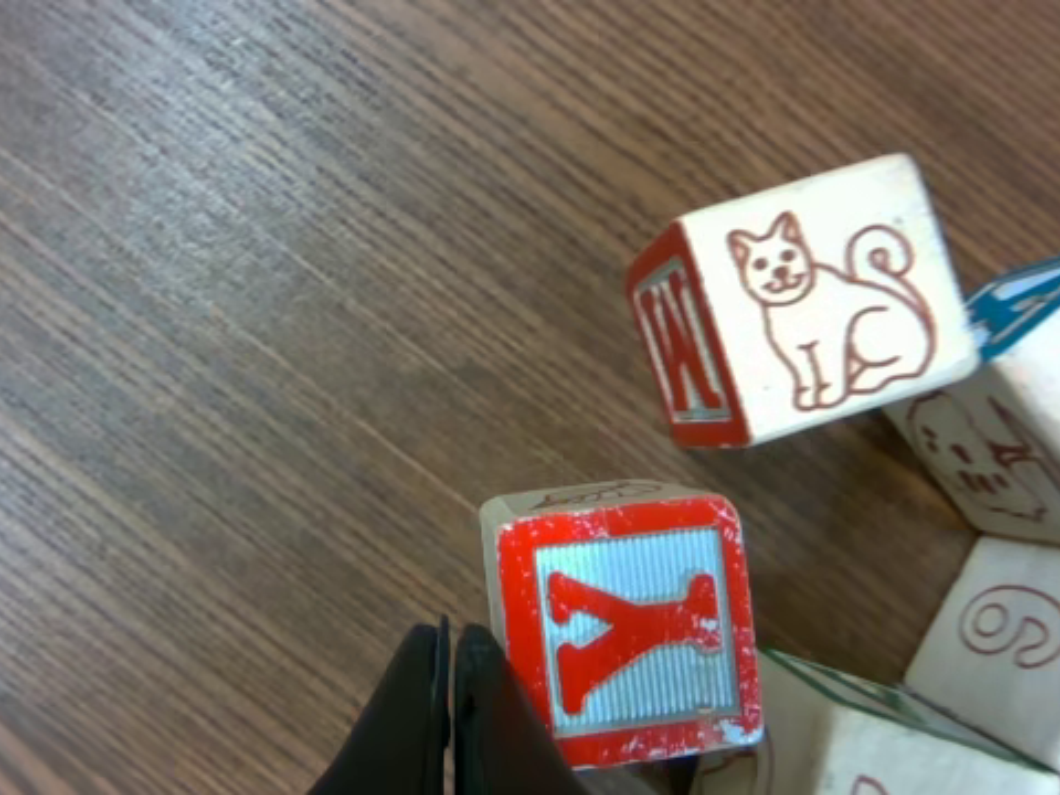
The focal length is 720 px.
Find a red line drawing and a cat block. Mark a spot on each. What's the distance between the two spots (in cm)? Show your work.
Red line drawing: at (846, 319), depth ≈ 8.6 cm
Cat block: at (793, 285), depth ≈ 8.7 cm
Gap across the image ≈ 0.8 cm
Depth gap = 8.7 − 8.6 = 0.1 cm
Total distance = √(gap across the image² + depth gap²) = √(0.8² + 0.1²) = 0.8 cm
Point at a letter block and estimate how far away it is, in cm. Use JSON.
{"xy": [1039, 661], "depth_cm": 9.4}
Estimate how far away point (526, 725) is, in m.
0.066
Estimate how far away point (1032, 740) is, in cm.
8.9
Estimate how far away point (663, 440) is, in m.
0.116
